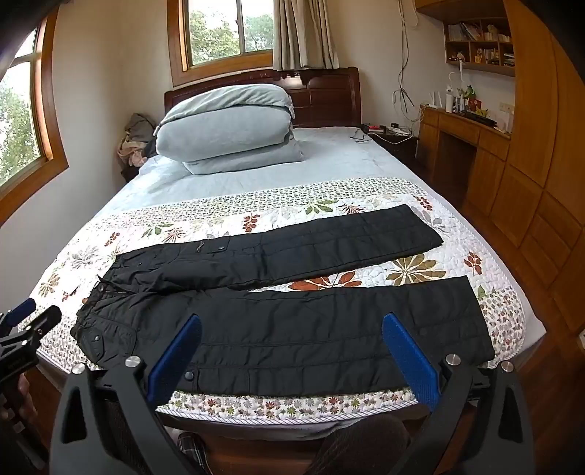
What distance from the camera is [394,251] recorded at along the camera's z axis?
506 millimetres

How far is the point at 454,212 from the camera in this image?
646mm

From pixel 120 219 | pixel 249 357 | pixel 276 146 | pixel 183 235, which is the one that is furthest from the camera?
pixel 276 146

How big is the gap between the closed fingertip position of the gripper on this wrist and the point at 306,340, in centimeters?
26.6

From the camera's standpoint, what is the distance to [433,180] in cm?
187.4

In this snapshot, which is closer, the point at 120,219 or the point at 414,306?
the point at 414,306

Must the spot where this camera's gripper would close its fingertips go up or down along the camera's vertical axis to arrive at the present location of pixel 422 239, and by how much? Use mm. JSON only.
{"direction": "up", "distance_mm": 65}

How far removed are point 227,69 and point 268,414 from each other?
2.40 m

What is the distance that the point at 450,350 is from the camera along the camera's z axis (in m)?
0.30

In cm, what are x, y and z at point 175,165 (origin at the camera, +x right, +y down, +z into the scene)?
(-68.2, -49.2, 110.5)

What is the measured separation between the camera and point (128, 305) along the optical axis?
41.1 centimetres

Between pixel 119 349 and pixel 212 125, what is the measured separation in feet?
3.29

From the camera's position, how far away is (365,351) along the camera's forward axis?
1.102 ft

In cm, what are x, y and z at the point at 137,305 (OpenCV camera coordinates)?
(-35.8, 12.7, 41.2)

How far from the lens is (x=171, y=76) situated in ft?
4.80

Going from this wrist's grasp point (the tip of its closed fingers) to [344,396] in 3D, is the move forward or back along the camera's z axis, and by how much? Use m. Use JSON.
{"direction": "forward", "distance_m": 0.161}

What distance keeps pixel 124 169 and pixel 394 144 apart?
8.490ft

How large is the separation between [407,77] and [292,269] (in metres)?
2.42

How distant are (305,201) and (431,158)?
1.91 m

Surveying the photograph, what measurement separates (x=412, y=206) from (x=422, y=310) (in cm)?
43.0

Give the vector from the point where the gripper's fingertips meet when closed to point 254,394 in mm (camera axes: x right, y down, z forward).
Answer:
(-62, 191, 169)

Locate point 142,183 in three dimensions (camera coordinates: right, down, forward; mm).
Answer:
(-894, -394, 1066)

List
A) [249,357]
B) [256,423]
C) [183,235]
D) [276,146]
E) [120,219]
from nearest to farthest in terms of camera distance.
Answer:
[256,423]
[249,357]
[183,235]
[120,219]
[276,146]

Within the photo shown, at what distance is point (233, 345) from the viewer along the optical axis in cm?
36.5

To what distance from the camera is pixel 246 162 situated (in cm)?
102.9

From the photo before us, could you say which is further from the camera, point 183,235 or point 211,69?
point 211,69

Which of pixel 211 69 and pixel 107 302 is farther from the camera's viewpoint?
pixel 211 69
